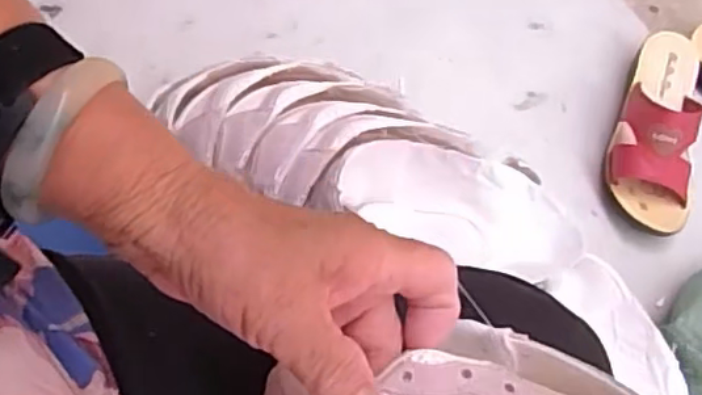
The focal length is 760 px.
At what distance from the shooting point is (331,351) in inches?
10.27

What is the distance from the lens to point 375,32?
896mm

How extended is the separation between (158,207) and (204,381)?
0.469 feet

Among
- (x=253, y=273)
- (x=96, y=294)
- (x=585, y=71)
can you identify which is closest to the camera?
(x=253, y=273)

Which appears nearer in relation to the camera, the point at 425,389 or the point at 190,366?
the point at 425,389

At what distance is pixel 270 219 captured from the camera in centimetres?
26.1

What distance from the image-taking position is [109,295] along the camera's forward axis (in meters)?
0.37

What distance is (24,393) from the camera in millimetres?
295

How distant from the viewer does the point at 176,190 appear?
25.7 centimetres

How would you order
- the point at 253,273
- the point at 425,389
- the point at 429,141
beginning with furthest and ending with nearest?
the point at 429,141 → the point at 425,389 → the point at 253,273

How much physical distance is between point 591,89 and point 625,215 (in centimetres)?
14.5

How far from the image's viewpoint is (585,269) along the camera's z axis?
0.67m

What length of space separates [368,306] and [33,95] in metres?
0.14

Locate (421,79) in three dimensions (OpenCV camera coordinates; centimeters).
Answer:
(8.1, -13.6, 88.5)

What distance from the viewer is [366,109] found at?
594 mm

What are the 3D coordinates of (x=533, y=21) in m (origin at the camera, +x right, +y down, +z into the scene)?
(0.210, -0.203, 0.896)

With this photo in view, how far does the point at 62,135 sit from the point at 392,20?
0.69 meters

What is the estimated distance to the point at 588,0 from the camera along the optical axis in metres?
0.90

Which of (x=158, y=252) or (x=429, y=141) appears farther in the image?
(x=429, y=141)

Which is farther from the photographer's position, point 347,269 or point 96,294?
point 96,294

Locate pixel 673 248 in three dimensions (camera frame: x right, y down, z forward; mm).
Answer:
(332, 53, 809)

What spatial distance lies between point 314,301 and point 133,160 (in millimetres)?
77

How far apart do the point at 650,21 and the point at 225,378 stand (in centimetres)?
74.8
